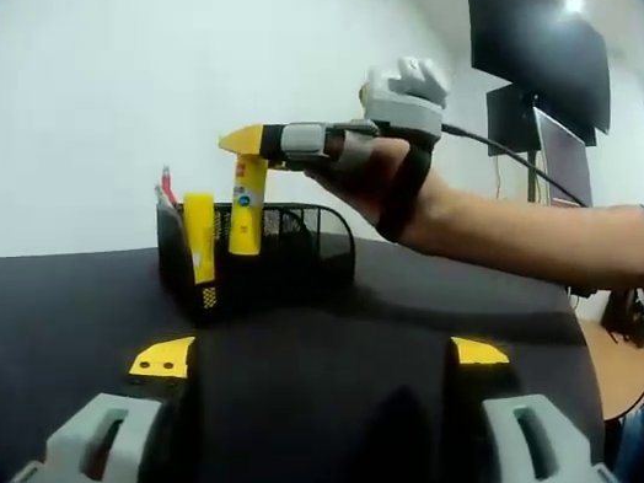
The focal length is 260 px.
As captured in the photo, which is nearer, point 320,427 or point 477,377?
point 477,377

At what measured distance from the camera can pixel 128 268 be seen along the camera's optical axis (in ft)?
1.063

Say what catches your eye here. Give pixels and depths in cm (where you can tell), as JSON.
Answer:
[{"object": "black desk", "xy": [41, 301]}, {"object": "yellow glue stick", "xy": [199, 235], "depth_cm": 22.1}, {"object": "mesh holder", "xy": [286, 255]}, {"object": "red pen", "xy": [167, 188], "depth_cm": 26.2}]

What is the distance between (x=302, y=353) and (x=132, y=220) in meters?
0.478

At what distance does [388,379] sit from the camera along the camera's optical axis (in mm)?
150

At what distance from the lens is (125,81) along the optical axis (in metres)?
0.353

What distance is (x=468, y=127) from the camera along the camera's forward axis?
6.059 feet

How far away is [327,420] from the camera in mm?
114

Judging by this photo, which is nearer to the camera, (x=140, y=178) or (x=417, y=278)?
(x=417, y=278)

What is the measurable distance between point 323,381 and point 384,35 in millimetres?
1474

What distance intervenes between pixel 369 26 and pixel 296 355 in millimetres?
1366

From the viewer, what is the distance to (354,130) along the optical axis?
175mm

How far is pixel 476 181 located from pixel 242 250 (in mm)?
2273

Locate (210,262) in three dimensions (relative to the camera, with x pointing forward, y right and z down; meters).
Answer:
(0.232, -0.106, 0.021)

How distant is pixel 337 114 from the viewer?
0.861m

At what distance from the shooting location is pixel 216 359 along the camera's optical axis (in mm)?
159

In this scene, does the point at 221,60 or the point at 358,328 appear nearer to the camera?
the point at 358,328

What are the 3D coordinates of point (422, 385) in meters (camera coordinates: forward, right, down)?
(0.140, 0.064, 0.093)
